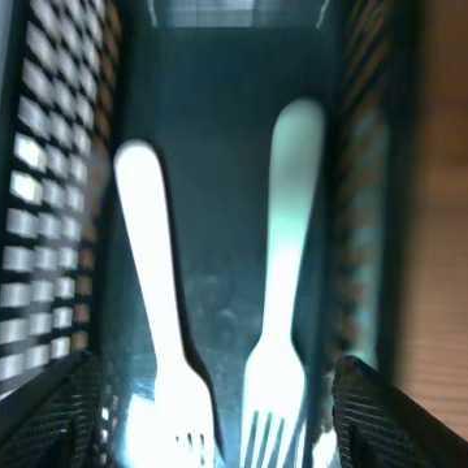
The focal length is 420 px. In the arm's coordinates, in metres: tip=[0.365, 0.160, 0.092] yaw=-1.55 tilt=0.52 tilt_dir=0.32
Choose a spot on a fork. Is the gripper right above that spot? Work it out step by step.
Fork: at (276, 378)
Spot straight below the gripper: (250, 323)
Error right in the picture: about 0.012 m
Error up in the picture: about -0.023 m
Picture right, in the arm's axes = (cos(yaw), sin(yaw)) = (cos(-1.55), sin(-1.55)) = (0.021, -1.000)
Picture up, in the arm's axes = (-sin(yaw), cos(yaw)) = (1.000, 0.021)
Move = error right * picture right + error up * picture up = 0.012 * (0.021, -1.000) + (-0.023) * (1.000, 0.021) = (-0.023, -0.012) m
New position = tip + move = (0.365, 0.160) + (-0.023, -0.012) = (0.342, 0.148) m
Distance to move = sqrt((-0.023)^2 + (-0.012)^2) = 0.026 m
Lined up (within 0.02 m)? 0.026 >= 0.02, so no
